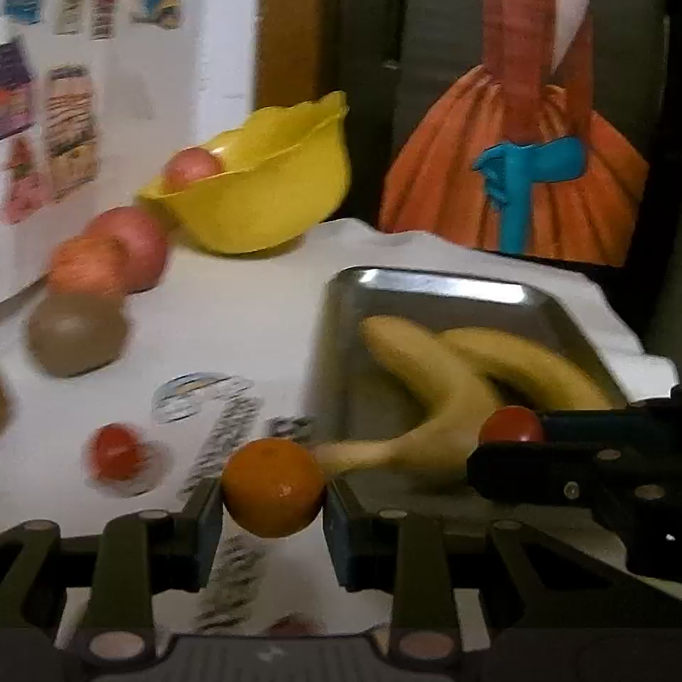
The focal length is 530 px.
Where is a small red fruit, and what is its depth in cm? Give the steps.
Pixel: (115, 456)
Edge pixels: (115, 423), (115, 481)
Size in pixels = 481 - 423 = 58 px
Actual size ≈ 2.5 cm
Depth = focal length × actual size / size in pixels = 530 × 2.5 / 58 = 22.8 cm
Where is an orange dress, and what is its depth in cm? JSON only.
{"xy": [510, 97], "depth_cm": 78.1}
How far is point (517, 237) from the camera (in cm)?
91.8
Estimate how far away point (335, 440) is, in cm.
25.0
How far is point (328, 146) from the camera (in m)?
0.437
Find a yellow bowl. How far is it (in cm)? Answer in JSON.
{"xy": [285, 178], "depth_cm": 42.4}
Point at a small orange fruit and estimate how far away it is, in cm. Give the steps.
Pixel: (273, 482)
Edge pixels: (248, 444), (298, 531)
Size in pixels = √((298 - 248)² + (531 - 444)²) = 100 px
Actual size ≈ 3.0 cm
Depth = focal length × actual size / size in pixels = 530 × 3.0 / 100 = 15.9 cm
